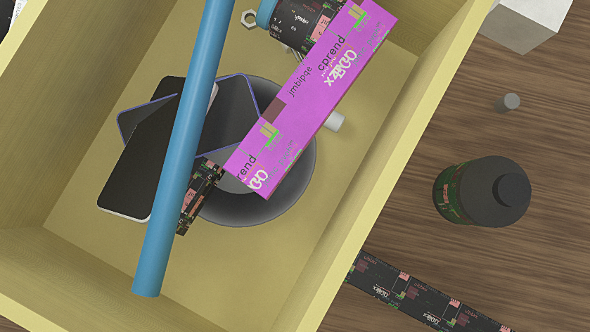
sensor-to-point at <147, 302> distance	21.0 inches
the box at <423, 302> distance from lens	21.6 inches
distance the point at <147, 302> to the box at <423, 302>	11.0 inches
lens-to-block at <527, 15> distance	21.3 inches
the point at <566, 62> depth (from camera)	24.5 inches
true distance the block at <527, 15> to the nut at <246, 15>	11.8 inches
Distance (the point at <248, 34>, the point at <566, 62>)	14.7 inches
